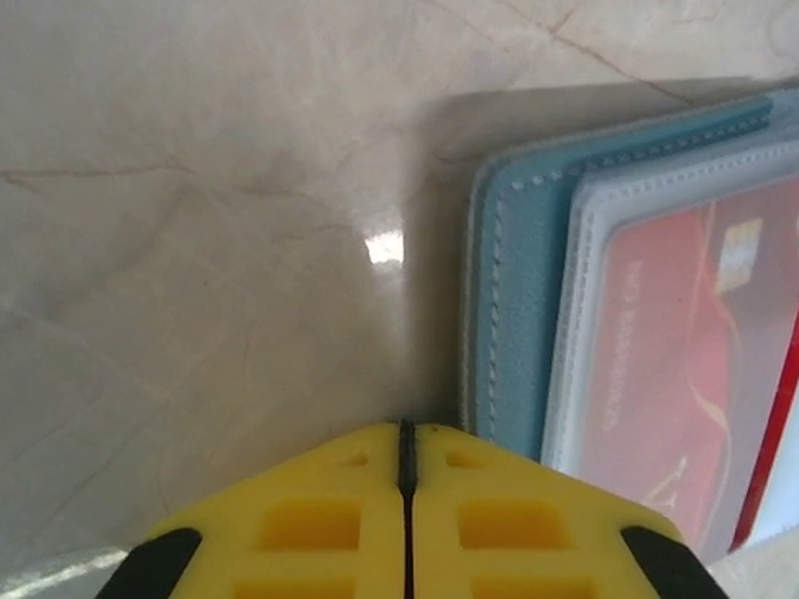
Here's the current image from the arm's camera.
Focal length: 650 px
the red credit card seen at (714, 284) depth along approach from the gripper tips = 1.1 centimeters
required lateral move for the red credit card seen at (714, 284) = Right
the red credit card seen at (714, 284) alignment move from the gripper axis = 4.4 centimeters to the right, 2.3 centimeters up
